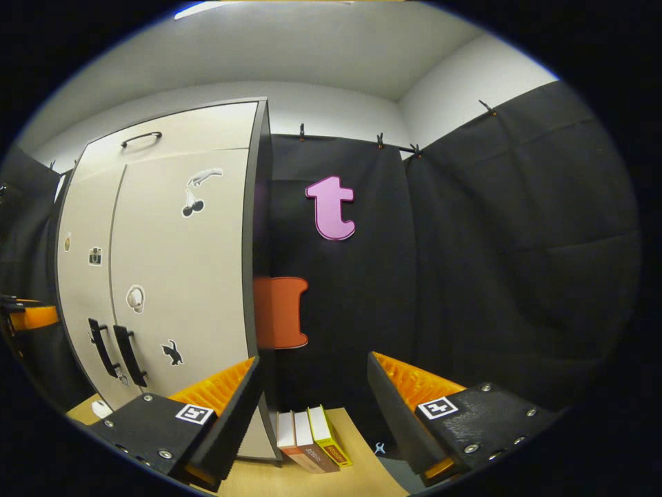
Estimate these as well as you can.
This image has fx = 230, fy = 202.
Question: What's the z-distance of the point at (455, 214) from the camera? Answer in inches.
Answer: 31.3 in

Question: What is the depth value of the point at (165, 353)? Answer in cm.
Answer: 25.4 cm

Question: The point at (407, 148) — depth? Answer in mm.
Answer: 1068 mm

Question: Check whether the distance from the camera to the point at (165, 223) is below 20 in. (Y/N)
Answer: Y

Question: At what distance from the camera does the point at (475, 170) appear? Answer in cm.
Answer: 66.7 cm

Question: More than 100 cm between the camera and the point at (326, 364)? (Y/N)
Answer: N

